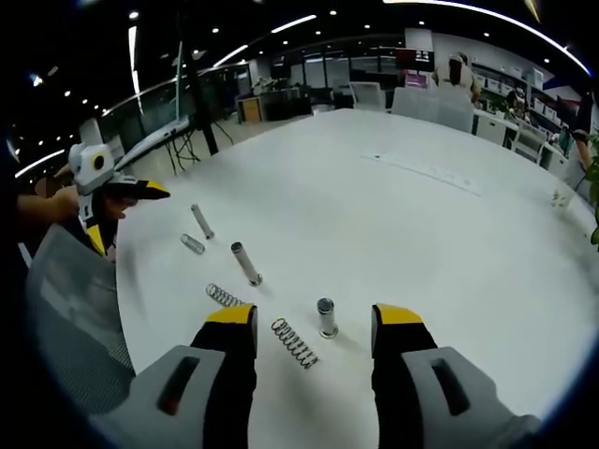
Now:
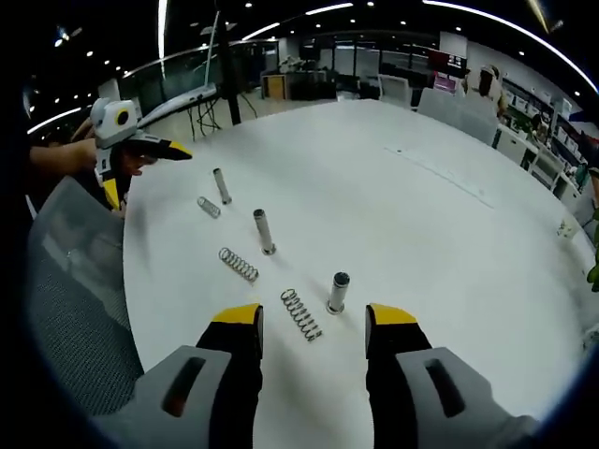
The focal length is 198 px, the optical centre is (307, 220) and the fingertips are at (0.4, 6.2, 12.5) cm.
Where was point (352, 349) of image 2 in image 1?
[351, 369]
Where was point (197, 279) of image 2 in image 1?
[188, 317]
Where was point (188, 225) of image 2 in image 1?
[174, 264]
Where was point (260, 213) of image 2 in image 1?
[238, 246]
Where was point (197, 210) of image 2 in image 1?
[181, 248]
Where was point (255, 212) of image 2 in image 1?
[233, 246]
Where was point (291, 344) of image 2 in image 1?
[288, 373]
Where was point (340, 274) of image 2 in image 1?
[323, 300]
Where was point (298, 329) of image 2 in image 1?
[293, 357]
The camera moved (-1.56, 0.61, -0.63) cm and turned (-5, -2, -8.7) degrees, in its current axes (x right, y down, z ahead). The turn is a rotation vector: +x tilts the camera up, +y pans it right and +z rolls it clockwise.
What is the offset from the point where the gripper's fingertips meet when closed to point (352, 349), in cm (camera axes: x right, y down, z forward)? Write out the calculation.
Match in image 1: (351, 369)
Lens distortion: too large to triangulate
Depth ≈ 13.9 cm
Right of the camera ≈ 3.8 cm
Down from the camera ≈ 10.9 cm
From the fingertips = (right, down, depth) - fingertips = (3.8, 10.9, 13.9) - (0.4, 6.2, 12.5) = (3.4, 4.7, 1.4) cm
Between the fingers? no
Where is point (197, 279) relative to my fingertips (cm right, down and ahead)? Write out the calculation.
Match in image 1: (188, 317)
Lens distortion: too large to triangulate
Depth ≈ 19.1 cm
Right of the camera ≈ -12.4 cm
Down from the camera ≈ 6.6 cm
From the fingertips = (right, down, depth) - fingertips = (-12.4, 6.6, 19.1) - (0.4, 6.2, 12.5) = (-12.8, 0.4, 6.6) cm
Between the fingers? no
